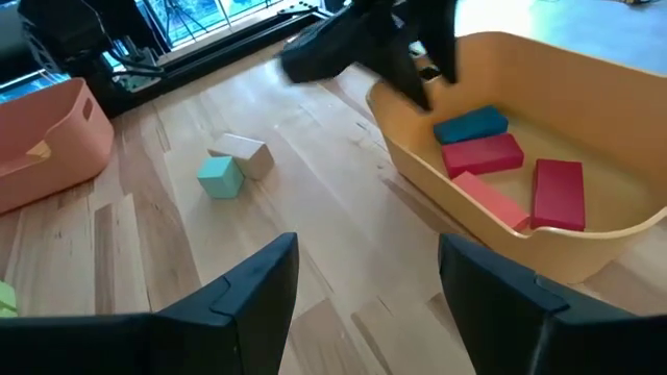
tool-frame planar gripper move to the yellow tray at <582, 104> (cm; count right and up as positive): (+18, +2)
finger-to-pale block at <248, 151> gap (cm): 26
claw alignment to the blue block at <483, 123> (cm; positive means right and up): (+12, +0)
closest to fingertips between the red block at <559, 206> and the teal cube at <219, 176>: red block
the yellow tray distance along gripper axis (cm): 17
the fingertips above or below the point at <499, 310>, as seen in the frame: above
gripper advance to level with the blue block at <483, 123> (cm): 22
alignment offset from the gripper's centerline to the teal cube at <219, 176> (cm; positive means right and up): (-13, -5)
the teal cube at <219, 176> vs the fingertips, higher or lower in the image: higher
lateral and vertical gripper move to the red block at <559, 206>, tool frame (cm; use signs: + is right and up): (+14, -4)
